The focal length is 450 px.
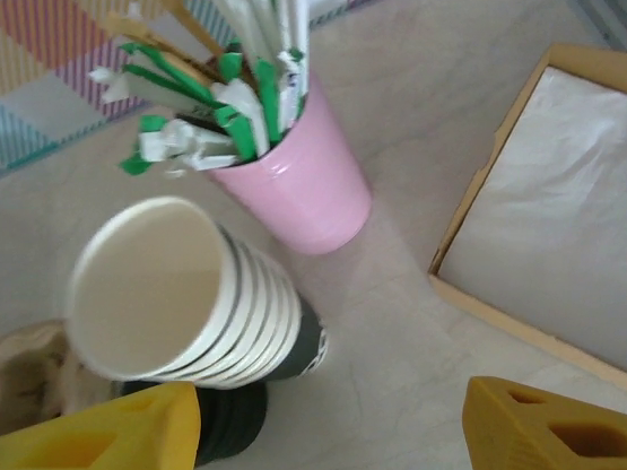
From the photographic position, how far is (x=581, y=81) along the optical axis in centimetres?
34.4

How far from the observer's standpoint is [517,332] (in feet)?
1.013

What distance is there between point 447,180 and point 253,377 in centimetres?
23.9

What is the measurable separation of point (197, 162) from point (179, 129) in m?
0.019

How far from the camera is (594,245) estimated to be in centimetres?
30.6

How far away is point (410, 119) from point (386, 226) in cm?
11.3

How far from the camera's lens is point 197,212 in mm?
219

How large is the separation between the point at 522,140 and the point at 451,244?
0.104 m

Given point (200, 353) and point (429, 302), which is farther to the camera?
point (429, 302)

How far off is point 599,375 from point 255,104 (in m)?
0.283

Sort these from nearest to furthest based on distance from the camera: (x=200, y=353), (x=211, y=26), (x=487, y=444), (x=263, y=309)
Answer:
(x=487, y=444) < (x=200, y=353) < (x=263, y=309) < (x=211, y=26)

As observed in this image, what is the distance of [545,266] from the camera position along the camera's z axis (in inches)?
12.29

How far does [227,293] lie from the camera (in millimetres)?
201

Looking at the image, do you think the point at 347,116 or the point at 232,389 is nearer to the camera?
the point at 232,389

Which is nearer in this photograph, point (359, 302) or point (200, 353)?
point (200, 353)

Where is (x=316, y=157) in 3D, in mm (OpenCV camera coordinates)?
(2, -52, 297)

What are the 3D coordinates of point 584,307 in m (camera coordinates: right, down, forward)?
(0.184, 0.049, 0.294)

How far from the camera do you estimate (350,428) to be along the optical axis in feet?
1.116

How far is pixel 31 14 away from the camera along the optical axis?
46.8 cm

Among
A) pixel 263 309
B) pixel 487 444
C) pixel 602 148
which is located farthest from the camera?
pixel 602 148

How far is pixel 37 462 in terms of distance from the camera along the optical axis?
0.065m

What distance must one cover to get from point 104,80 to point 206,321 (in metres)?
0.167

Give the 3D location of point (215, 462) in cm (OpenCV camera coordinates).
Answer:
(-8.2, 18.9, 36.7)
